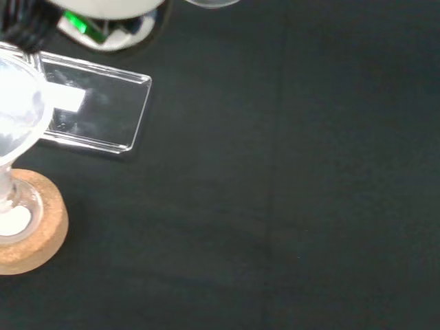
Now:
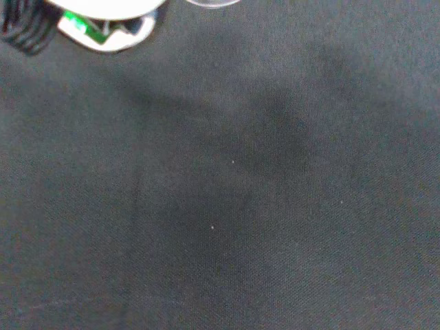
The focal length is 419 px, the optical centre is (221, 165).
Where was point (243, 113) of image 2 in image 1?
[315, 205]
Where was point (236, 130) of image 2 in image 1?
[312, 213]
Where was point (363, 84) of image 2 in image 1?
[371, 196]
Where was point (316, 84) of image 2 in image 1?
[349, 195]
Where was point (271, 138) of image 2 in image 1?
[328, 218]
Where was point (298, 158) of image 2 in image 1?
[340, 228]
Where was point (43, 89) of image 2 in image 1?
[231, 188]
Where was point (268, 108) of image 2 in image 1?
[326, 204]
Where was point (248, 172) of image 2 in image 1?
[318, 232]
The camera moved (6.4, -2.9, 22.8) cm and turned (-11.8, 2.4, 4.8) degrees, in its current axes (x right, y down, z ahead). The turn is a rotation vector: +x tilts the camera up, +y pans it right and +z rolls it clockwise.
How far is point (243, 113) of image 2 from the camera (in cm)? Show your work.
In image 1: (315, 205)
Lens distortion: small
Corrected for the turn = (315, 205) rotated by (11.8, -2.4, -4.8) degrees = (296, 111)
Parallax in x = 296 - 243 = 53 px
Pixels from centre = 296 - 221 = 75 px
Depth = (focal length × move right - pixels from centre × move ahead) / parallax = (419 × 6.4 - 75 × 22.8) / 53 = (2681.6 - 1710) / 53 = 971.6 / 53 = 18.3 cm
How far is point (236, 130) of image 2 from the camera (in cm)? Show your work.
In image 1: (312, 213)
Lens distortion: small
Corrected for the turn = (312, 213) rotated by (11.8, -2.4, -4.8) degrees = (294, 119)
Parallax in x = 294 - 236 = 58 px
Pixels from centre = 294 - 221 = 73 px
Depth = (focal length × move right - pixels from centre × move ahead) / parallax = (419 × 6.4 - 73 × 22.8) / 58 = (2681.6 - 1664.4) / 58 = 1017.2 / 58 = 17.5 cm
